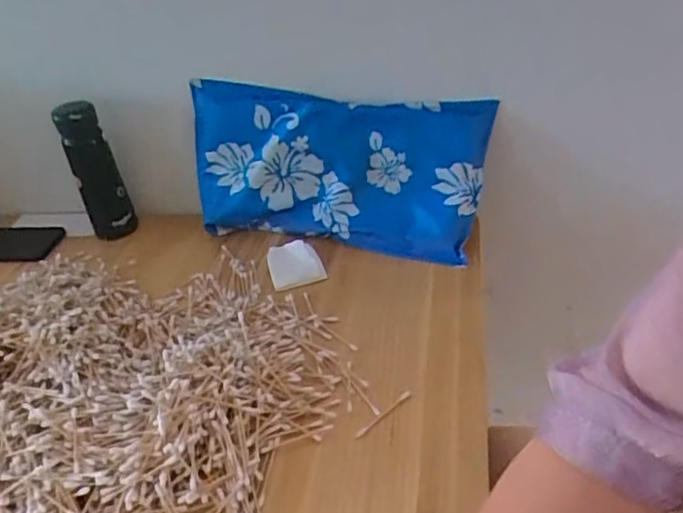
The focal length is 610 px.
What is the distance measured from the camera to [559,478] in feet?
1.138

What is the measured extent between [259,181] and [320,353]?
0.739 ft

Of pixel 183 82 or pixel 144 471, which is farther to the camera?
pixel 183 82

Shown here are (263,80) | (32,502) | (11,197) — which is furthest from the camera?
(11,197)

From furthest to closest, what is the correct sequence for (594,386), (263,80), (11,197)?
(11,197) → (263,80) → (594,386)

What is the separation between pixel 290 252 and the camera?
28.35 inches

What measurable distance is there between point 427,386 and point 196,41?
39.0 centimetres

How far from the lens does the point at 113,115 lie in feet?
2.417

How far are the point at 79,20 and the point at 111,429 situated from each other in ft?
1.196

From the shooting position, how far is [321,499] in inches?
20.00

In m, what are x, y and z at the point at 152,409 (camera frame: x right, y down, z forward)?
(-0.168, 0.137, 0.543)

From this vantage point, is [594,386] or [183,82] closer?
[594,386]

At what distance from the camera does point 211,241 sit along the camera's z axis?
776 millimetres

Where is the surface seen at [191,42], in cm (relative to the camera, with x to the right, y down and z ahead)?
(-13.7, -19.5, 55.9)

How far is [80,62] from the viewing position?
0.635 m

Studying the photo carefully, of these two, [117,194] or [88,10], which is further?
[117,194]

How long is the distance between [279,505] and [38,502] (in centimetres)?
19.4

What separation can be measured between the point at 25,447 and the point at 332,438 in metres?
0.267

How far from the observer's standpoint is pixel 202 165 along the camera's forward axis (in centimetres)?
73.3

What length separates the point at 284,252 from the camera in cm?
71.8

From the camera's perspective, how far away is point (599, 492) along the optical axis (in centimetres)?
33.8

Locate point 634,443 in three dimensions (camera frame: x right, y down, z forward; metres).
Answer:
(0.154, 0.098, 0.321)

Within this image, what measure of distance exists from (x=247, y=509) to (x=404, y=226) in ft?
1.186
